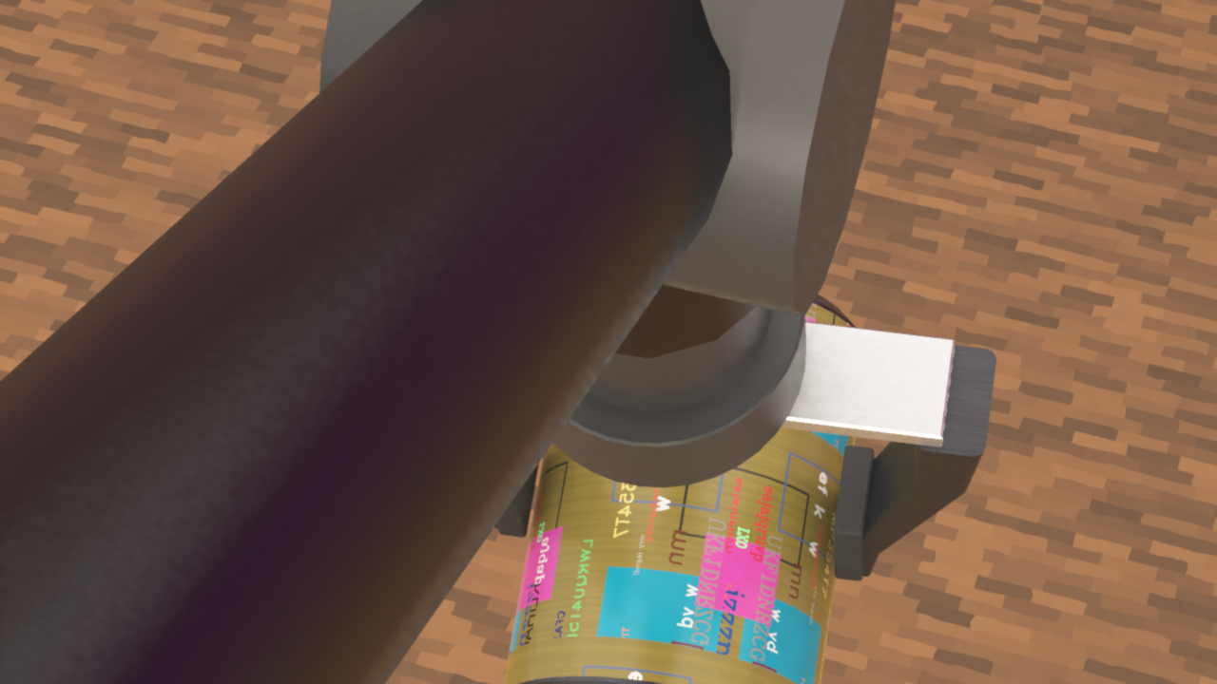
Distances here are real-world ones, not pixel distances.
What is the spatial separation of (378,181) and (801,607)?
1.187 ft

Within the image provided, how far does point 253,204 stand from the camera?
41.8 cm

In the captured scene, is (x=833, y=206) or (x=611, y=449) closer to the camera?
(x=833, y=206)

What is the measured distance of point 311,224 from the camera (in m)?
0.41

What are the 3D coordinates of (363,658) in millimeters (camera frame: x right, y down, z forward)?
(-27, 35, 371)

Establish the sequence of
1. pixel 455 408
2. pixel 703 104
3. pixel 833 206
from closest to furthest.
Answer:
pixel 455 408
pixel 703 104
pixel 833 206

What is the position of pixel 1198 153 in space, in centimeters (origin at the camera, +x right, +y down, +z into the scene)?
(41.8, -13.4, 236.2)

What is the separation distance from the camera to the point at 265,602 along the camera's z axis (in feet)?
1.15

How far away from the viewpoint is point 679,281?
55.8cm

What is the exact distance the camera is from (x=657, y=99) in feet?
1.63

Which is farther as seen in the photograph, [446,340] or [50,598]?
[446,340]

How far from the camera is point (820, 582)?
0.78 m

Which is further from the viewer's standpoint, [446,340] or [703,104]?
[703,104]

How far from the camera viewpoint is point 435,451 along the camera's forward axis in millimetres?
395

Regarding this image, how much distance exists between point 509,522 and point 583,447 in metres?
0.11

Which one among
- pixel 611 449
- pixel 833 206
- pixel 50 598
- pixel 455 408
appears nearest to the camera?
pixel 50 598

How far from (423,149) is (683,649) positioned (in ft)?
1.08

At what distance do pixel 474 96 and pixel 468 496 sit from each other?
0.248 ft

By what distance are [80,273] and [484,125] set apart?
183.3 centimetres

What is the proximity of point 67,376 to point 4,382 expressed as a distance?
1.1cm

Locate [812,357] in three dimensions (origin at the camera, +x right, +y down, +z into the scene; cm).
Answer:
(4.3, 0.3, 69.6)

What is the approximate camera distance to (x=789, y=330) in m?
0.67

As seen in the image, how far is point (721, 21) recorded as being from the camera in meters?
0.53
